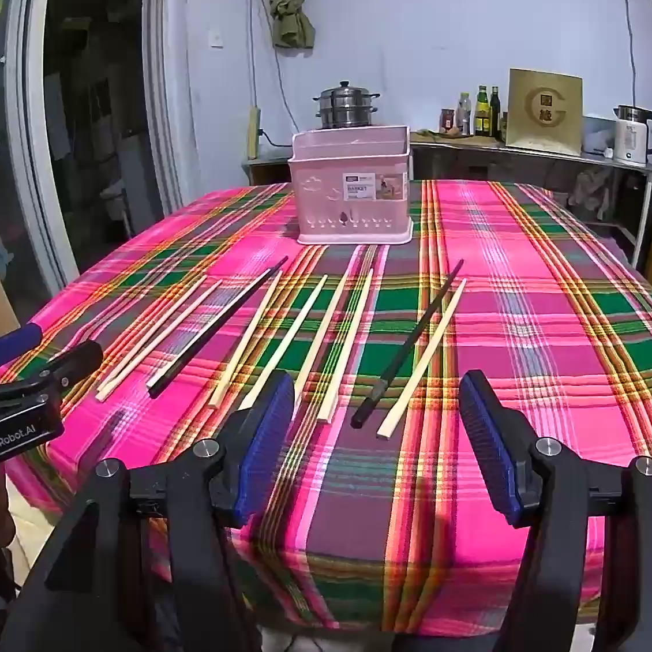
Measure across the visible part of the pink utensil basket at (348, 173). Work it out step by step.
Real size ≈ 13.9 cm
Opposite edges: (293, 189), (408, 184)
Size in pixels = √((408 - 293)² + (189 - 184)²) = 115 px
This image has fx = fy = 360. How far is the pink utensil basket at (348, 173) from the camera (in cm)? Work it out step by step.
Depth = focal length · real size / size in pixels = 360 · 13.9 / 115 = 43.5 cm
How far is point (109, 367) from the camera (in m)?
0.237
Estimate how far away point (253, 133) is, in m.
1.418
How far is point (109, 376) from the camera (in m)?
0.224
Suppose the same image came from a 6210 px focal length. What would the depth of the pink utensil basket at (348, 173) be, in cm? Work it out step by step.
Depth = focal length · real size / size in pixels = 6210 · 13.9 / 115 = 750.6 cm
